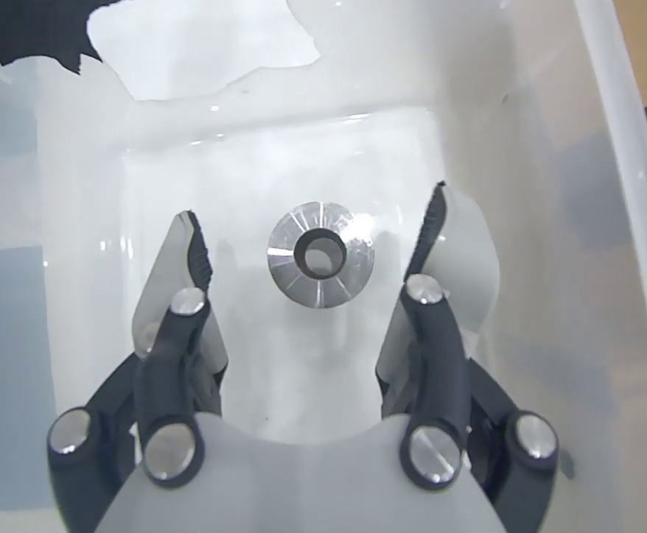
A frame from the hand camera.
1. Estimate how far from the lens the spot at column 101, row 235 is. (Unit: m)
It's roughly 0.180 m from the lens.
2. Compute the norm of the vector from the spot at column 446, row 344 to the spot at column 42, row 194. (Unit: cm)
roughly 16.6 cm
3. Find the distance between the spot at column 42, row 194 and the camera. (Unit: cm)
Approximately 14.1 cm.
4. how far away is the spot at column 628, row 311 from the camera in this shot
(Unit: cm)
The depth is 8.8 cm.
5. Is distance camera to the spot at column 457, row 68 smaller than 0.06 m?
No
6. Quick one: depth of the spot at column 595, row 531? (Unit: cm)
I'd say 12.2 cm.
